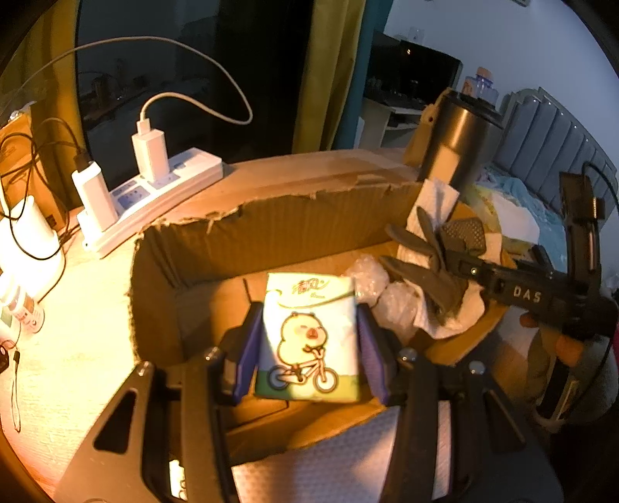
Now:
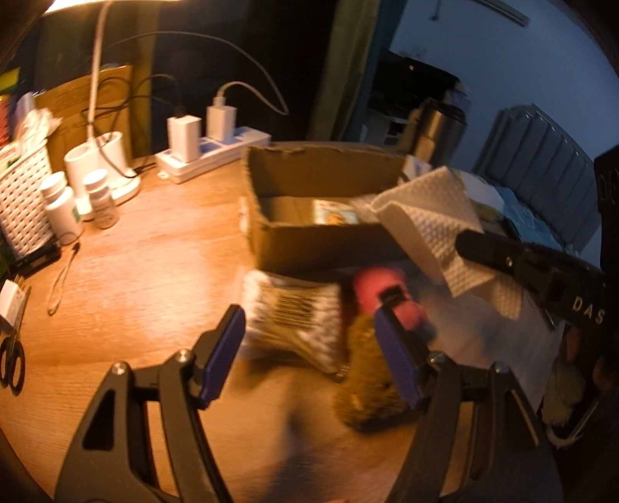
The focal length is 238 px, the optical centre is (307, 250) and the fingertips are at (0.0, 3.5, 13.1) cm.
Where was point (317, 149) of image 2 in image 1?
[270, 202]
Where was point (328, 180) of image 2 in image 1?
[297, 240]
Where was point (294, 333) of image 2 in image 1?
out of view
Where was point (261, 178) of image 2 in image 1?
[184, 262]
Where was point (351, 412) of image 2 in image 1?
out of view
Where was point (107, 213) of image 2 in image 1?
[29, 320]
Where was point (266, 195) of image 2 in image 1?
[200, 281]
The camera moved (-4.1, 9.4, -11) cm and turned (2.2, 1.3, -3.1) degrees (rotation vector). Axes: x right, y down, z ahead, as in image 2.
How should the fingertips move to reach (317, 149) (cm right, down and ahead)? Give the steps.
Same point in image 1: (270, 202)
Lens distortion: too large to triangulate
Depth ~ 25.3 cm
Right of the camera ~ 1.2 cm
Down from the camera ~ -11.5 cm
From the fingertips = (right, down, depth) - fingertips = (1.2, -11.5, 25.3) - (0.0, 3.5, 13.1) = (1.2, -15.0, 12.2) cm
Would the fingertips close on that exact spot? no
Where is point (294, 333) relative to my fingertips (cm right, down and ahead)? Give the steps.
Same point in image 1: out of view, so can't triangulate
Depth ~ 14.3 cm
Right of the camera ~ -0.8 cm
Down from the camera ~ 5.2 cm
From the fingertips = (right, down, depth) - fingertips = (-0.8, 5.2, 14.3) - (0.0, 3.5, 13.1) = (-0.8, 1.7, 1.2) cm
Would the fingertips close on that exact spot? no
